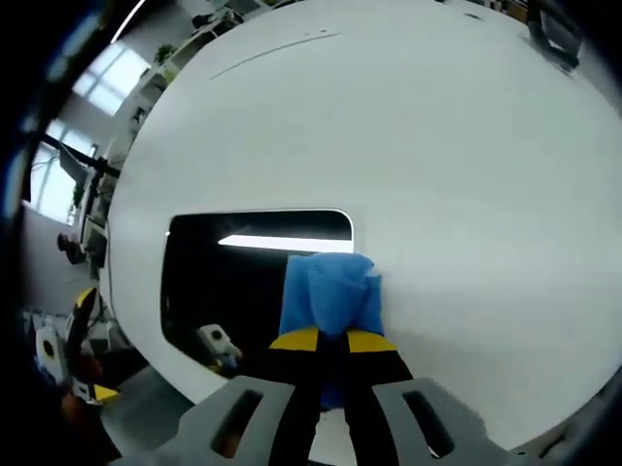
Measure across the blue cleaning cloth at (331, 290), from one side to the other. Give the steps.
Real size ~ 4.4 cm
Edges: (331, 253), (331, 336)
Size in pixels = 336 - 253 = 83 px
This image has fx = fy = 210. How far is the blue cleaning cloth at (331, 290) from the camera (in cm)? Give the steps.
Distance from the camera = focal length * real size / size in pixels = 210 * 4.4 / 83 = 11.1 cm
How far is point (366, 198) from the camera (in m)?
0.147
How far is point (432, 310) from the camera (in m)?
0.117
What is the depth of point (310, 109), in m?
0.183
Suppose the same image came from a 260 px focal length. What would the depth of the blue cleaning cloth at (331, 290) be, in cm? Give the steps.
Distance from the camera = focal length * real size / size in pixels = 260 * 4.4 / 83 = 13.8 cm
